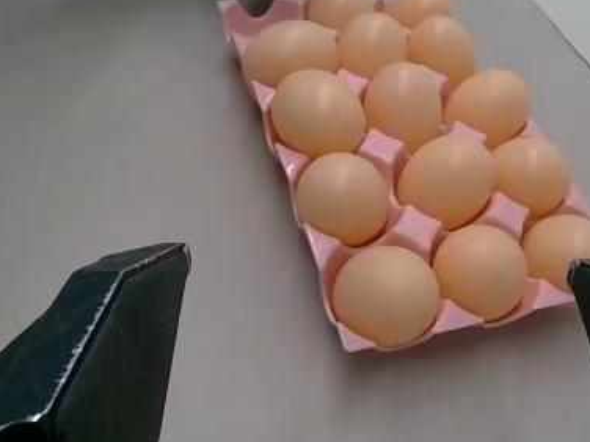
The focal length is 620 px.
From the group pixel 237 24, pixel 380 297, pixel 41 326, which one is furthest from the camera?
pixel 237 24

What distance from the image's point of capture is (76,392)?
62mm

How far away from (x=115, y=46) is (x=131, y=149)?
8.9 cm

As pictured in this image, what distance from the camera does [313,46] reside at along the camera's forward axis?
31.4 centimetres

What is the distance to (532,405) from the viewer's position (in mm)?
245

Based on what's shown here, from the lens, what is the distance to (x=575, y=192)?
0.950 ft

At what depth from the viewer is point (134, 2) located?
15.91 inches

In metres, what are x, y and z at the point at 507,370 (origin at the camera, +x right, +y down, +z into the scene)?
(0.091, 0.064, 0.256)

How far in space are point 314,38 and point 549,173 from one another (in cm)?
13.4

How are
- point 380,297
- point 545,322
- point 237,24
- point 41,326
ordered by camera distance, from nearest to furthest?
point 41,326
point 380,297
point 545,322
point 237,24

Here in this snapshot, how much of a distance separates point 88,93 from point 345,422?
0.731 ft

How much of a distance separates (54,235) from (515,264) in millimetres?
197

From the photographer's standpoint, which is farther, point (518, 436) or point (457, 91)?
point (457, 91)

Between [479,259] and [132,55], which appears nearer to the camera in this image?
[479,259]

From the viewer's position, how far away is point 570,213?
285 millimetres

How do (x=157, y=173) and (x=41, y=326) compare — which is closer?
(x=41, y=326)

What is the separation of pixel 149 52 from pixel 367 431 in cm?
25.3

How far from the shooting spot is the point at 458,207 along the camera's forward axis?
264 mm

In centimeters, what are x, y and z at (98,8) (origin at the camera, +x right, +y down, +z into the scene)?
(-12.1, -13.2, 39.4)

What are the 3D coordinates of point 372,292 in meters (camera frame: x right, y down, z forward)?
(0.029, 0.026, 0.228)

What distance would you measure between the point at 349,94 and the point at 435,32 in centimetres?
8.9

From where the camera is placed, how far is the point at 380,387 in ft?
0.80

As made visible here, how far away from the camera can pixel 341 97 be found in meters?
0.28
